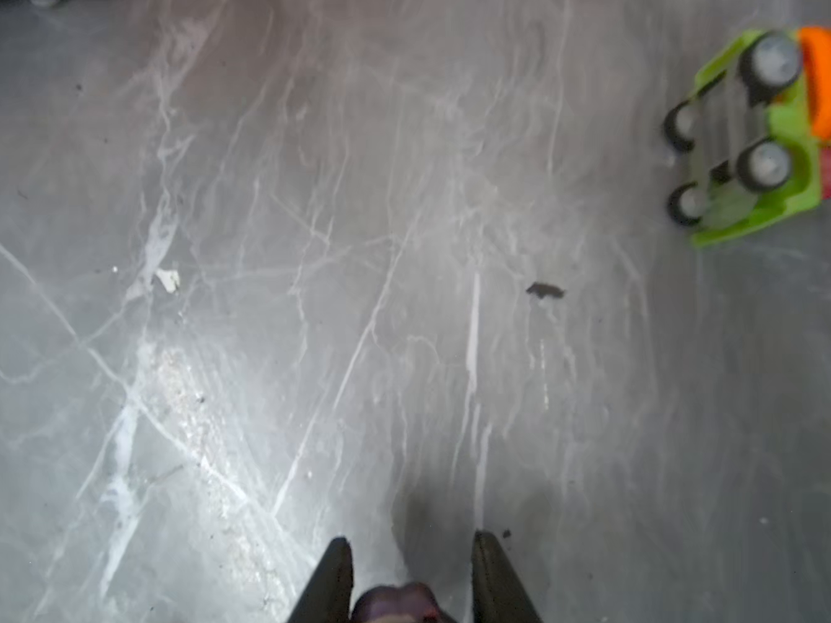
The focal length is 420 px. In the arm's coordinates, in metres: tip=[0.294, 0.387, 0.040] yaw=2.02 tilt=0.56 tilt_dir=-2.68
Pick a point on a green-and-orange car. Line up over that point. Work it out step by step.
Green-and-orange car: at (778, 108)
Spot straight below the gripper: (407, 514)
Gap right in the picture: about 0.088 m
Gap up in the picture: about 0.095 m
Picture right, in the arm's axes = (cos(yaw), sin(yaw)) = (cos(2.02), sin(2.02)) = (-0.434, 0.901)
Picture up, in the arm's axes = (-sin(yaw), cos(yaw)) = (-0.901, -0.434)
Move = gap right * picture right + gap up * picture up = 0.088 * (-0.434, 0.901) + 0.095 * (-0.901, -0.434) = (-0.124, 0.038) m
New position = tip + move = (0.294, 0.387) + (-0.124, 0.038) = (0.170, 0.425) m
Distance to move = sqrt((-0.124)^2 + 0.038^2) = 0.130 m
Lined up before moving (within 0.02 m)? 0.130 >= 0.02, so no
